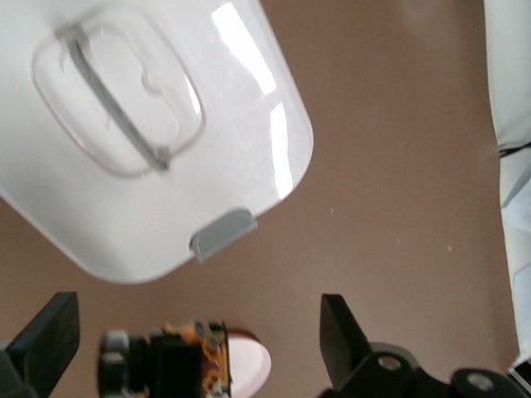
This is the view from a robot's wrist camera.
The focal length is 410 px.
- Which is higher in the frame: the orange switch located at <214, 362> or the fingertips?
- The fingertips are higher in the frame.
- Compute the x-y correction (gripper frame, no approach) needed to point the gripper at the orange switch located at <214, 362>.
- To center the orange switch located at <214, 362> on the tool axis, the gripper moves 0.3 centimetres right and 7.5 centimetres down.
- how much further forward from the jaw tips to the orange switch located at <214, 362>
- The orange switch located at <214, 362> is 9.0 centimetres ahead.
